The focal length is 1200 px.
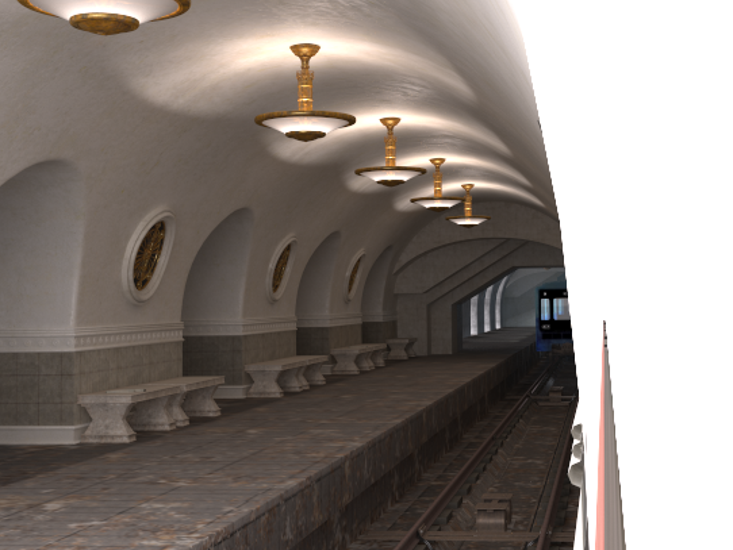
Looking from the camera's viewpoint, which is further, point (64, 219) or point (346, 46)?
point (64, 219)

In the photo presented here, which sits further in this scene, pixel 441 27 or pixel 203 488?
pixel 203 488

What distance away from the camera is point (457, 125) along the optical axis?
16339 millimetres

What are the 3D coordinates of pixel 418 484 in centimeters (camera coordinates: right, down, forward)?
(71, 284, 1640)

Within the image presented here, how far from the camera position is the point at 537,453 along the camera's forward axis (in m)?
20.3

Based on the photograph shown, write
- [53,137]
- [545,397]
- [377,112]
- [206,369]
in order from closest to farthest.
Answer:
[53,137]
[377,112]
[206,369]
[545,397]

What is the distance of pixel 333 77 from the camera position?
1359 cm

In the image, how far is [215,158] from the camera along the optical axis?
49.1 feet

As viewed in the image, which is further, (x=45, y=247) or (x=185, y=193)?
(x=185, y=193)

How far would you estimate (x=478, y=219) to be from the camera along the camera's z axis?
84.7ft

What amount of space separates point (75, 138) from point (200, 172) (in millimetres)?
3475

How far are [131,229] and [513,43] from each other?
9.82 m

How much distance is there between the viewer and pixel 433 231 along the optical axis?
1223 inches

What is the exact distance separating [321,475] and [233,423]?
445 centimetres

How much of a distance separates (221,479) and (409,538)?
2345 mm

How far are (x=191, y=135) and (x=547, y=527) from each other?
5.86m

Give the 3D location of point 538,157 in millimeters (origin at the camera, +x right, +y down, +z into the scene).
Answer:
(1838, -1254, 12665)

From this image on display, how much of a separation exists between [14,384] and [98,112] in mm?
3418

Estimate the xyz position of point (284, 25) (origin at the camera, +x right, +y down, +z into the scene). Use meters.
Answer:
(-0.75, -2.31, 11.03)

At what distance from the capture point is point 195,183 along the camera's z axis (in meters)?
15.1

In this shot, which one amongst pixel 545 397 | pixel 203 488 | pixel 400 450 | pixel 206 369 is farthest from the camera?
pixel 545 397

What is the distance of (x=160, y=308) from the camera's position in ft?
50.9

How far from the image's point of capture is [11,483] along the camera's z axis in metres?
10.2
